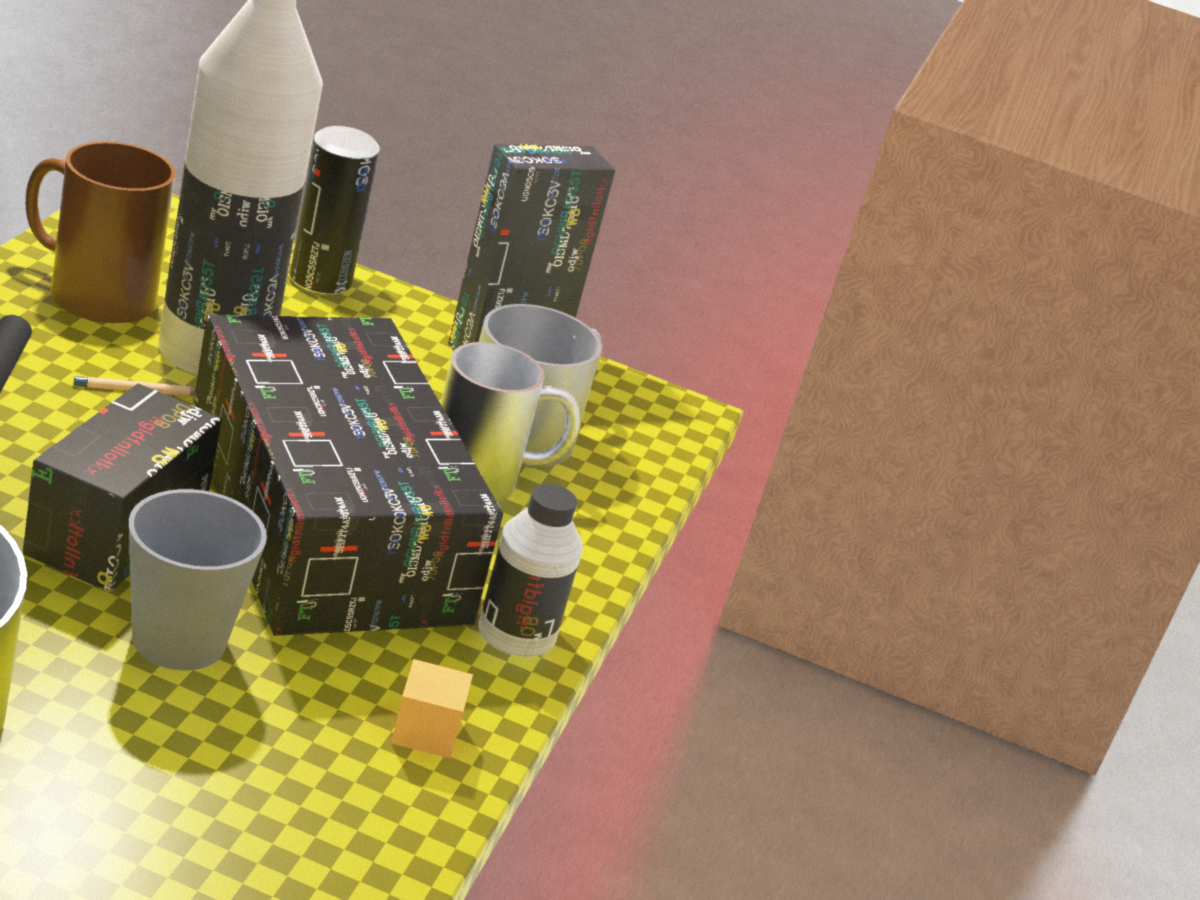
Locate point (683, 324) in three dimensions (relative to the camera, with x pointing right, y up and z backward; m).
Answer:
(0.147, 0.221, -3.527)

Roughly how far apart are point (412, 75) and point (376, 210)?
67.9cm

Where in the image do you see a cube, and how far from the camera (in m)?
(431, 708), 1.201 m

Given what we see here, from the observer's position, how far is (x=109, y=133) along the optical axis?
3614 mm

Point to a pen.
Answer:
(127, 384)

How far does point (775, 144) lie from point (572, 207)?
285.7cm

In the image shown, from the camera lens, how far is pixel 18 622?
1.109 m

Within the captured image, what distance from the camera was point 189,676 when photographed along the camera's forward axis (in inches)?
48.19

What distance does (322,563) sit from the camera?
125.7 centimetres

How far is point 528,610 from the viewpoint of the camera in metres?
1.301

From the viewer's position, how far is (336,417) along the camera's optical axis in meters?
1.337

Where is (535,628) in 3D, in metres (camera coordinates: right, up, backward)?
(-0.042, -0.117, -1.310)

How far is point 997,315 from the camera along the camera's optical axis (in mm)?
2448

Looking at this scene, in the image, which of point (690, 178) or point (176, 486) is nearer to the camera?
point (176, 486)

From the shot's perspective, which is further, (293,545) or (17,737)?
(293,545)

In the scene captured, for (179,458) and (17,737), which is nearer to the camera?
(17,737)

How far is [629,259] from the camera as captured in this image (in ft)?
12.131

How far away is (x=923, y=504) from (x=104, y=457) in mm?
1514

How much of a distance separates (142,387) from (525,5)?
3533 mm
